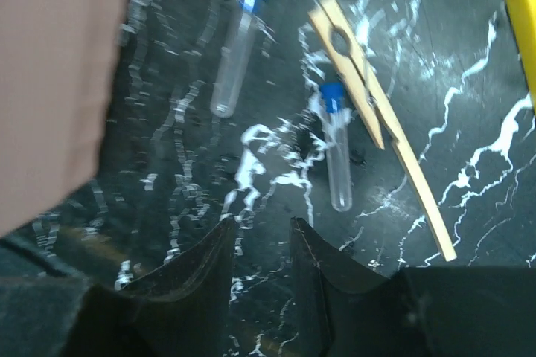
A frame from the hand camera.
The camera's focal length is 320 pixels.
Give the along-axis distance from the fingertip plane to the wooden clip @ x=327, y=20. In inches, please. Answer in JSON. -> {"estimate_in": 4.1}
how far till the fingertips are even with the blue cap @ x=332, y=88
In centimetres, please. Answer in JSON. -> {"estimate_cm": 8.6}
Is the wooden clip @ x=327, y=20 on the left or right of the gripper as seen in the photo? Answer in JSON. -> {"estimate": "right"}
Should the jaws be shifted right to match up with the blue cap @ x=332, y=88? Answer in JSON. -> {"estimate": true}
